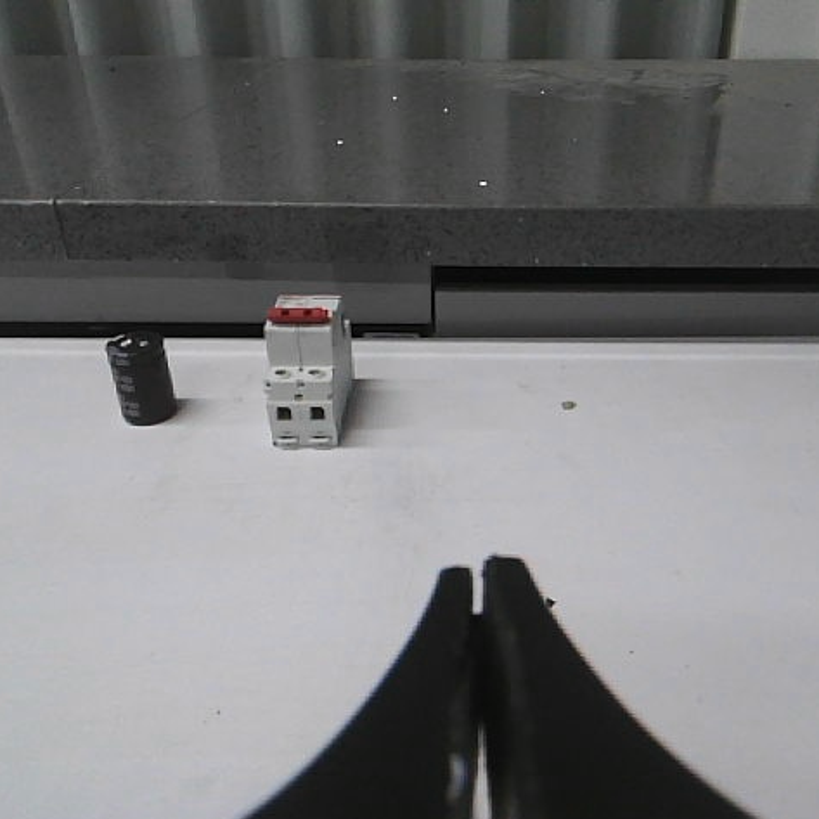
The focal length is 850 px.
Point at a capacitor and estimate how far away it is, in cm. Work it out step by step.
Position in the image: (134, 354)
Edge pixels: (131, 334), (153, 423)
Apparent span = √((153 − 131)² + (423 − 334)²) = 92 px
Real span ≈ 5.2 cm
Distance = focal length × real span ÷ apparent span = 850 × 5.2 ÷ 92 = 48.0 cm
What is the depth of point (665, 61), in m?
1.02
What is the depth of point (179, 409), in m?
0.51
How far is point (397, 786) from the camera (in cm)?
6.6
